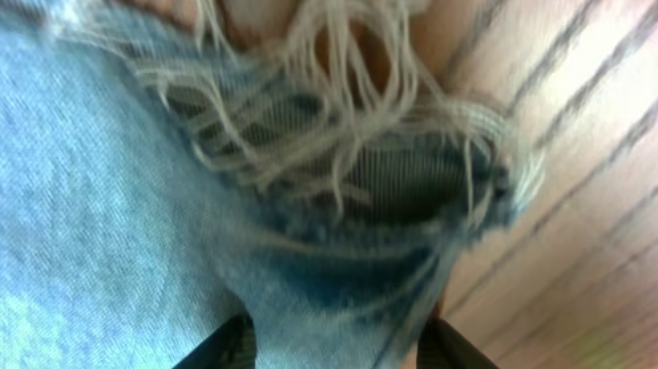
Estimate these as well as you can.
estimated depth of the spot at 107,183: 7.8 cm
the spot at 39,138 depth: 7.4 cm
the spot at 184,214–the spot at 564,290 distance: 7.7 cm
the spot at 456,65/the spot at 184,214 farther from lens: the spot at 184,214
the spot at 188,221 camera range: 8.2 cm
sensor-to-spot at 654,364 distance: 10.0 cm
